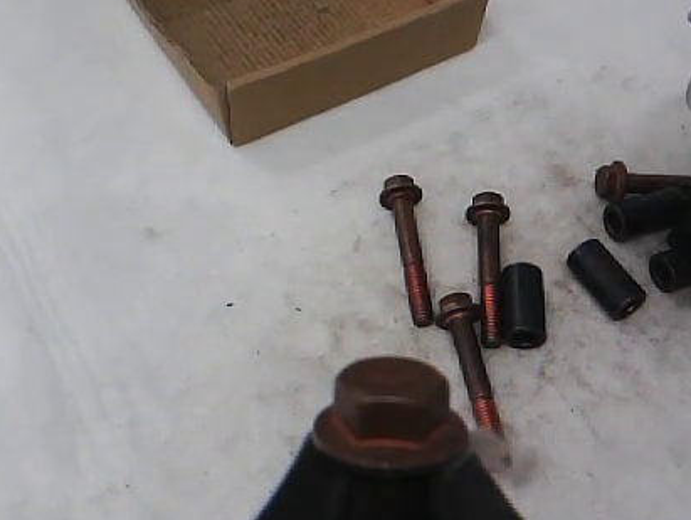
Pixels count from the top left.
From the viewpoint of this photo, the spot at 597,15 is 474 mm away.
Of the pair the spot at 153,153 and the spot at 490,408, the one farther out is the spot at 153,153.
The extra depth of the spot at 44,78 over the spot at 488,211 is 60 mm.
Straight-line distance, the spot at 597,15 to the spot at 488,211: 174 mm.
